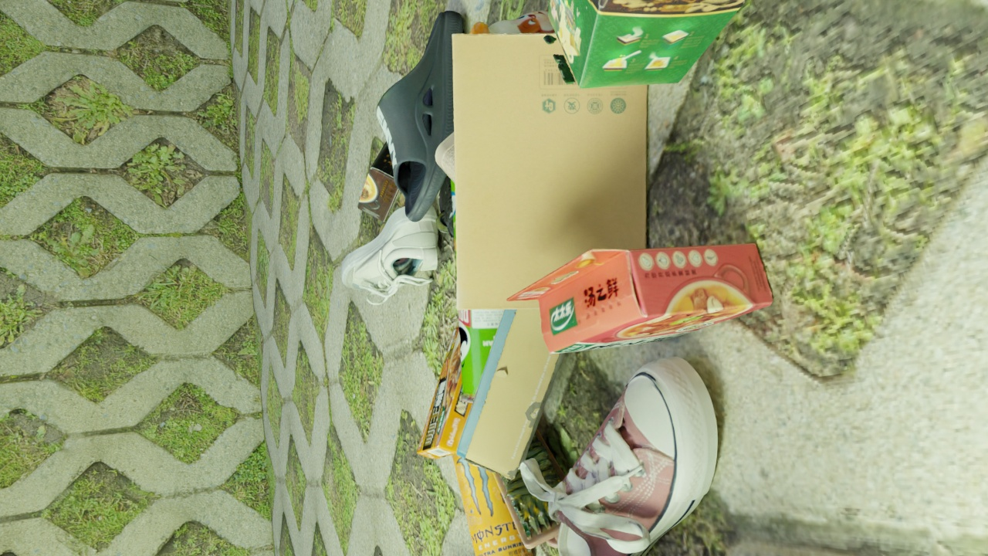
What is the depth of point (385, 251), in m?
0.930
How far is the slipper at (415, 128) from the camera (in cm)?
78.6
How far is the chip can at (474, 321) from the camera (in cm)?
71.5
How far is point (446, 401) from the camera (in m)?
0.769
